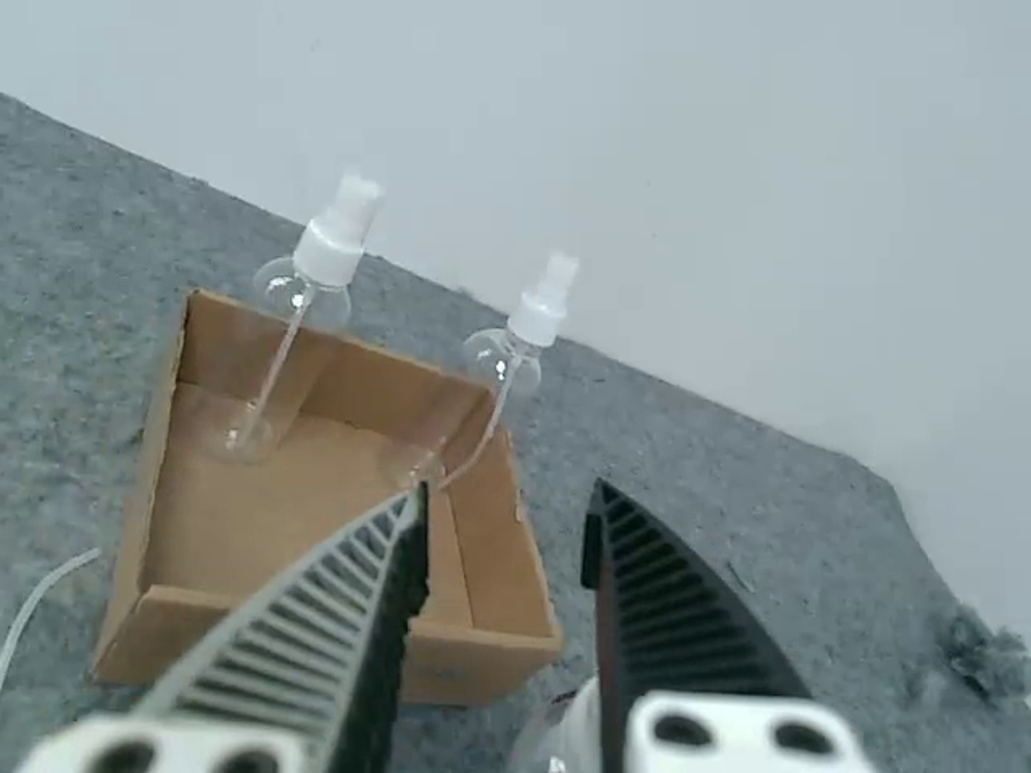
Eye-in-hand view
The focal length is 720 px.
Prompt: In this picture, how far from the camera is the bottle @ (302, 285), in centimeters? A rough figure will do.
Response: Somewhere near 35 cm.

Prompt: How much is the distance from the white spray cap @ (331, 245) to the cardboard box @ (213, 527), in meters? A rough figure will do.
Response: That's roughly 0.14 m.

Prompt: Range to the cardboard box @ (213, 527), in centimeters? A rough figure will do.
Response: Maybe 35 cm.

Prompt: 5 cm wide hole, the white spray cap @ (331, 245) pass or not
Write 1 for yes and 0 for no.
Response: 1

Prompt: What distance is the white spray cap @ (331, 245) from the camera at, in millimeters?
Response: 336 mm from the camera.

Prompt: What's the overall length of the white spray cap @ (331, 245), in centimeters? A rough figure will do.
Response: My estimate is 5 cm.

